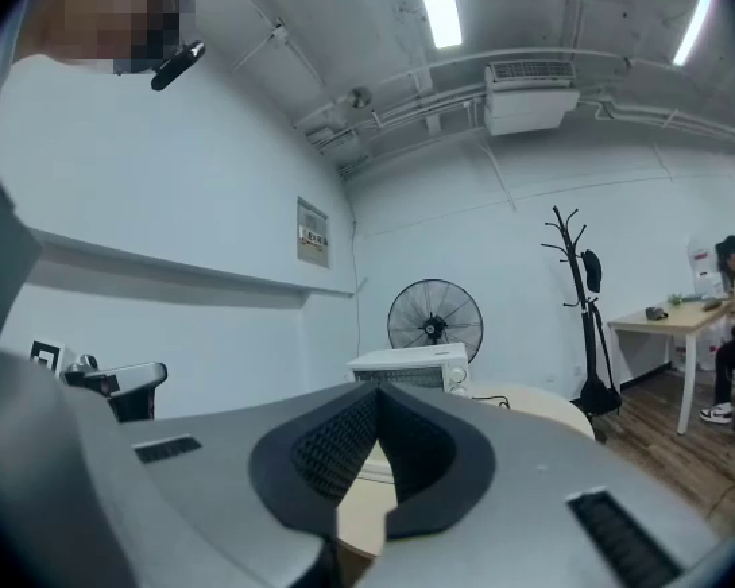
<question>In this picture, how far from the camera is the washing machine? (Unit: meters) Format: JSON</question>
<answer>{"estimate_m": null}</answer>
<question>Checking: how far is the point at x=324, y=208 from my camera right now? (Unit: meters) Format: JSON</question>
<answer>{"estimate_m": 1.92}</answer>
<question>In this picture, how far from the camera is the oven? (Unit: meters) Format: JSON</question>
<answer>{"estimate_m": 0.65}</answer>
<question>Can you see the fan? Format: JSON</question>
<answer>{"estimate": true}</answer>
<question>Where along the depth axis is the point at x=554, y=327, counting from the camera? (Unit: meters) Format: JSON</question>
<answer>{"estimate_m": 1.45}</answer>
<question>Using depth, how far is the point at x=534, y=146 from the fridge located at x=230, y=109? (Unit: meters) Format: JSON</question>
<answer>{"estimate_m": null}</answer>
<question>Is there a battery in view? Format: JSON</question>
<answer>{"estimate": false}</answer>
